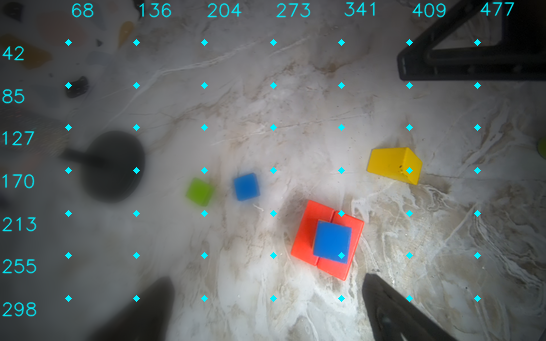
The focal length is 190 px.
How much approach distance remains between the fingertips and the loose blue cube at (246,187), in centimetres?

16.7 centimeters.

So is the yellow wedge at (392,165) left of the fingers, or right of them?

Right.

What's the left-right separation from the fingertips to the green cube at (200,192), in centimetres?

Left: 9.6 centimeters.

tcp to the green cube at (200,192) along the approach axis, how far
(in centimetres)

17.6 centimeters.

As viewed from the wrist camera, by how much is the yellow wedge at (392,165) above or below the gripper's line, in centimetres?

Up: 0.2 centimeters.

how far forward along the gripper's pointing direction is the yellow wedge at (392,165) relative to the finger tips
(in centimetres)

14.2 centimeters.

